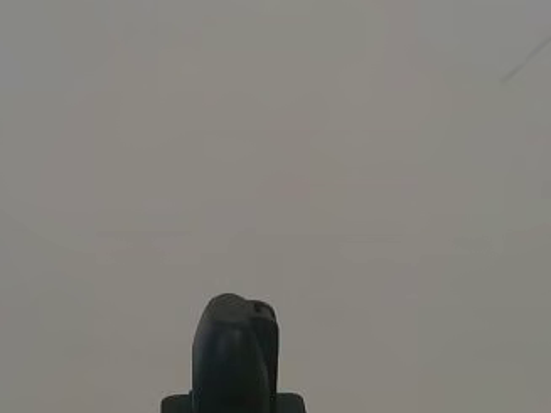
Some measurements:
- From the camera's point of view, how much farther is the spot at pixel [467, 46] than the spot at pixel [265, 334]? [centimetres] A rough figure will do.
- Around 35 cm deeper.
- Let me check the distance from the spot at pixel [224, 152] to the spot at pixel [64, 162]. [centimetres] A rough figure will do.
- I'd say 16 cm.
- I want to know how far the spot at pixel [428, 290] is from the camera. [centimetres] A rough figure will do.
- Estimated at 55 cm.
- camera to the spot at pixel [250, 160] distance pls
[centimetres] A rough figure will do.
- Estimated at 56 cm.
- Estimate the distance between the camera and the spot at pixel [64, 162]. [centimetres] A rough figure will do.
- The spot at pixel [64, 162] sits about 60 cm away.
